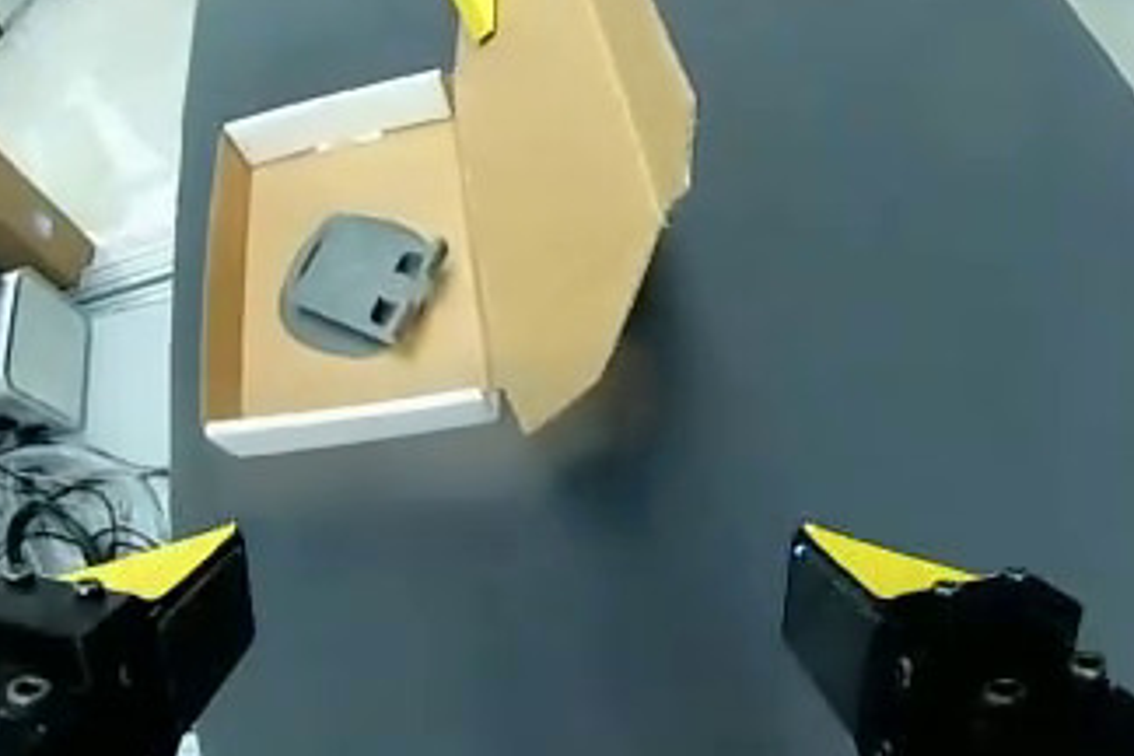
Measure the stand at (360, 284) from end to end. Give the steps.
Real span ≈ 8.0 cm
Opposite edges: (330, 351), (391, 217)
Span in pixels = sqrt((391 - 330)^2 + (351 - 217)^2) = 147 px
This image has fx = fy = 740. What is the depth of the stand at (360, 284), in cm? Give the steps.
Depth = focal length * real span / span in pixels = 740 * 8.0 / 147 = 40.3 cm
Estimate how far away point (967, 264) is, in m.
0.366
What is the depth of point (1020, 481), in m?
0.308
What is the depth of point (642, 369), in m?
0.363
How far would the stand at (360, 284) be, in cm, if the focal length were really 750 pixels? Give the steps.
Depth = focal length * real span / span in pixels = 750 * 8.0 / 147 = 40.8 cm
